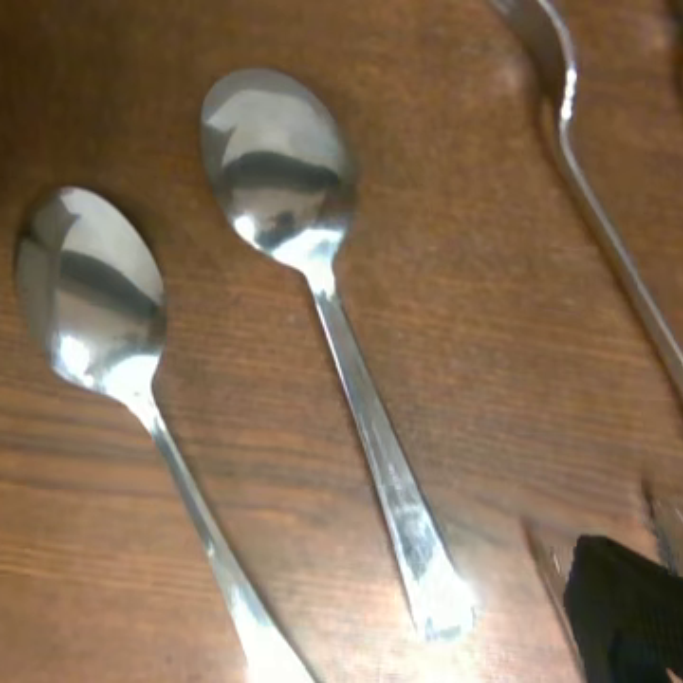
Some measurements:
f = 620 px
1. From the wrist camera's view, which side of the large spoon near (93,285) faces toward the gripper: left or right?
right
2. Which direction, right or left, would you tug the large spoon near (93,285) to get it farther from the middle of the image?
left
